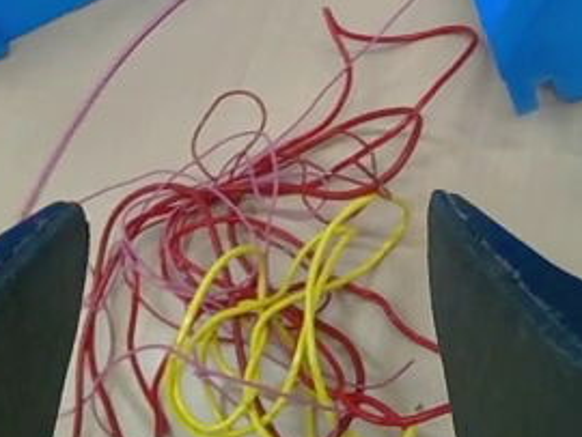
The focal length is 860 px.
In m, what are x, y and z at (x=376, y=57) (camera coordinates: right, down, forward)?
(0.037, -0.071, 0.369)

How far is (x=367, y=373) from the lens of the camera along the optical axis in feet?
1.03

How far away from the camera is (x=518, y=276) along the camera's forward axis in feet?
0.35

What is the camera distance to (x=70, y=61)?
446mm

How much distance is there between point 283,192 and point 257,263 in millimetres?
44

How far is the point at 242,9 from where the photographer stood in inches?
16.22

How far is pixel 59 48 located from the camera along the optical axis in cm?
45.3

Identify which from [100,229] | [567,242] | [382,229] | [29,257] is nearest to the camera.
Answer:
[29,257]

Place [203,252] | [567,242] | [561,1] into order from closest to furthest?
[561,1], [567,242], [203,252]

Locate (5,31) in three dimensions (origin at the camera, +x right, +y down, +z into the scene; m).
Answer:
(-0.159, -0.104, 0.461)

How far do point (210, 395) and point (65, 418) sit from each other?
0.07m

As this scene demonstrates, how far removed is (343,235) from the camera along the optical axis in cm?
33.6

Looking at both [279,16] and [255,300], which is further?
[279,16]

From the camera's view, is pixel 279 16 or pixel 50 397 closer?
pixel 50 397

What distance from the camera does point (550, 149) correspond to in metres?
0.32

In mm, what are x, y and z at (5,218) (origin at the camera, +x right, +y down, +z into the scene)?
(-139, 0, 417)

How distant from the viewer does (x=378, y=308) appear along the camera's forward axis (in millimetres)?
323

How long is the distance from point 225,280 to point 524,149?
0.13 meters

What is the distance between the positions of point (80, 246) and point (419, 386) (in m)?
0.19

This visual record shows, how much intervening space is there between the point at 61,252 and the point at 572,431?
0.270 feet

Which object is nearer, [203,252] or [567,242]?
[567,242]

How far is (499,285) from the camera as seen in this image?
104 millimetres

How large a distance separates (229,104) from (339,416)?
0.17 m
